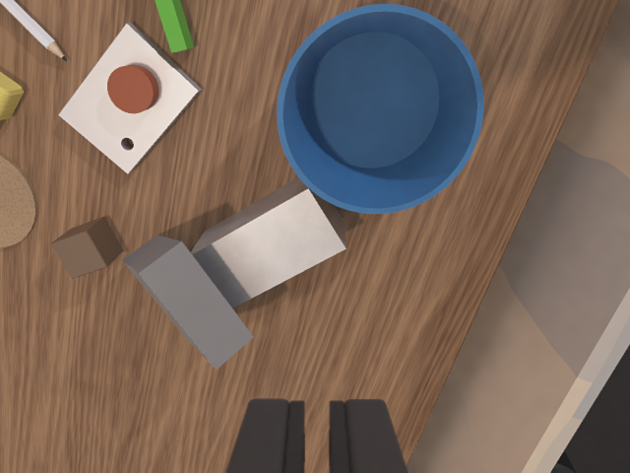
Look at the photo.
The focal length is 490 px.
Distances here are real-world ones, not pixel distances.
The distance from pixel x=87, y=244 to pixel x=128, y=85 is 5.2 inches.
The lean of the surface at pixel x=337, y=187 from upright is 9 degrees.
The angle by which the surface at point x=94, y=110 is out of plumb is 90 degrees.
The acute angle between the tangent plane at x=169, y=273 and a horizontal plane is 35 degrees.
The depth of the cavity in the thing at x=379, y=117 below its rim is 2.5 inches.
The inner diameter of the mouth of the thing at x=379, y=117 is 4.9 inches.
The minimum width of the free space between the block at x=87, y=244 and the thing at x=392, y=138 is 7.1 inches.
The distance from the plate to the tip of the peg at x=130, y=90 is 0.5 inches.
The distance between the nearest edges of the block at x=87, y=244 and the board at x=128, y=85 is 2.0 inches.
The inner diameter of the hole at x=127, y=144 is 0.4 inches.
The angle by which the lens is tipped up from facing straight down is 23 degrees.
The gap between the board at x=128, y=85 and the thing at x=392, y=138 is 2.9 inches.
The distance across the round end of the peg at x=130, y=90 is 1.3 inches.
